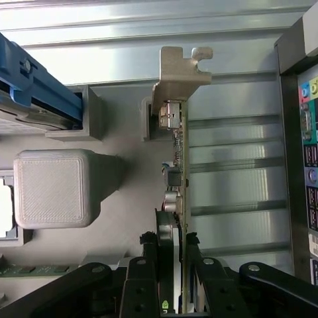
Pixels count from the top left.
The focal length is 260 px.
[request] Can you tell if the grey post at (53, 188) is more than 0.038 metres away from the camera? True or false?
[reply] true
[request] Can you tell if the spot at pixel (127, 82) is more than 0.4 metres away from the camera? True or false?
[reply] false
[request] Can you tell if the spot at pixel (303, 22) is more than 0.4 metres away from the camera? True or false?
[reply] false
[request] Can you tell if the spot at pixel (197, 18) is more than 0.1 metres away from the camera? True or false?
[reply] true
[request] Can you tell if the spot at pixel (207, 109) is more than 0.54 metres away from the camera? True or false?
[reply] false
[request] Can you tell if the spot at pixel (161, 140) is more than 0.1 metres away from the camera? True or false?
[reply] true
